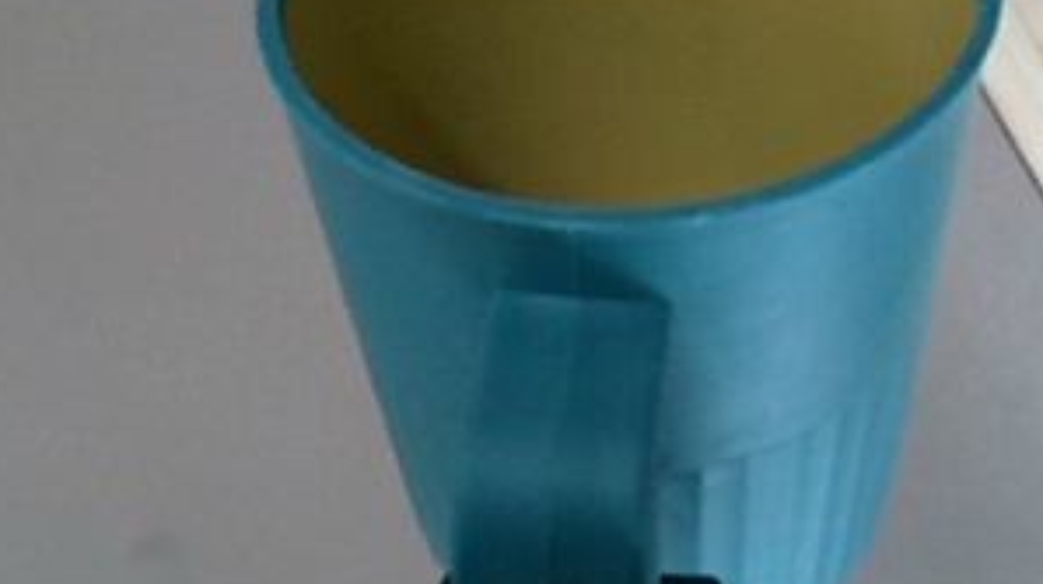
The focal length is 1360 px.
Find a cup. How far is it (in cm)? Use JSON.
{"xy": [624, 54], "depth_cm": 19.0}
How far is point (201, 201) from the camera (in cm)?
49.5
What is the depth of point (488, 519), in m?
0.117
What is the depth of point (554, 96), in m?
0.191
